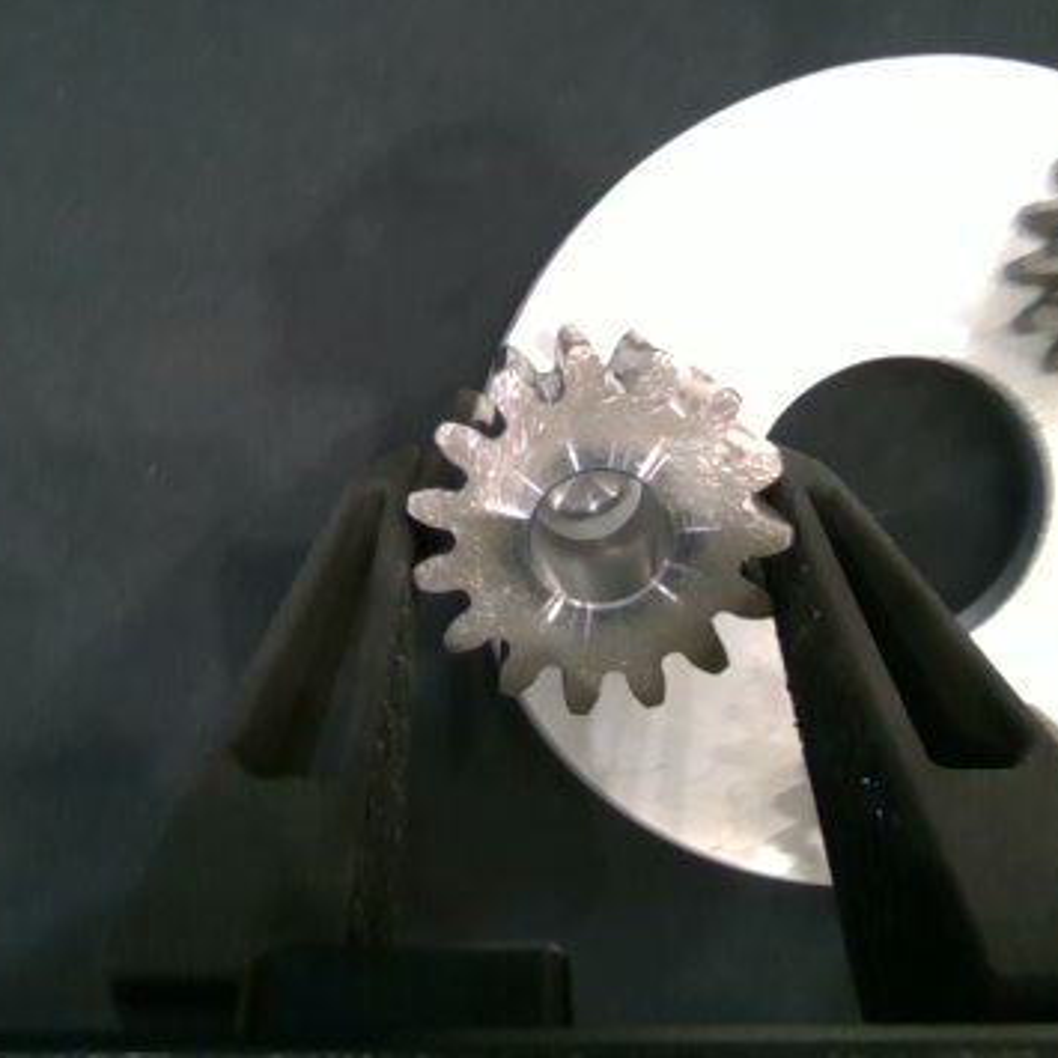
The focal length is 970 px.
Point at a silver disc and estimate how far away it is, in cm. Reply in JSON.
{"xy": [797, 248], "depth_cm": 14.6}
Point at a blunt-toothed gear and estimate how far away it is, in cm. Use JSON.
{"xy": [558, 585], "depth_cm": 10.6}
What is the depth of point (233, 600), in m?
0.172
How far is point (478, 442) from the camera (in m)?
0.102
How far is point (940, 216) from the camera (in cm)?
14.3
